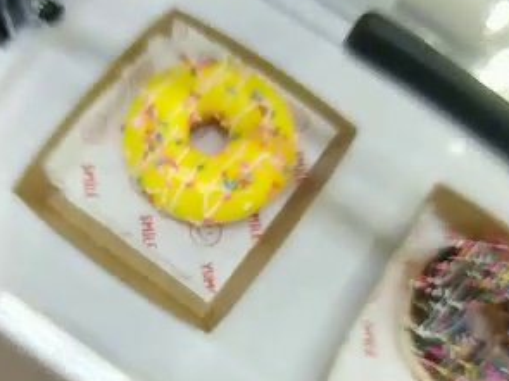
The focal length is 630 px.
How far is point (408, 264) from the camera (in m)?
0.343
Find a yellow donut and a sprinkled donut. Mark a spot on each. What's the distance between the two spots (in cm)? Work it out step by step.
Yellow donut: at (199, 187), depth ≈ 31.9 cm
Sprinkled donut: at (482, 326), depth ≈ 32.8 cm
Difference in the image plane ≈ 17.2 cm
Depth difference = 32.8 − 31.9 = 0.9 cm
Total distance = √(difference in the image plane² + depth difference²) = √(17.2² + 0.9²) = 17.2 cm
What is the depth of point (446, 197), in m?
0.341
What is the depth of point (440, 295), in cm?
32.4
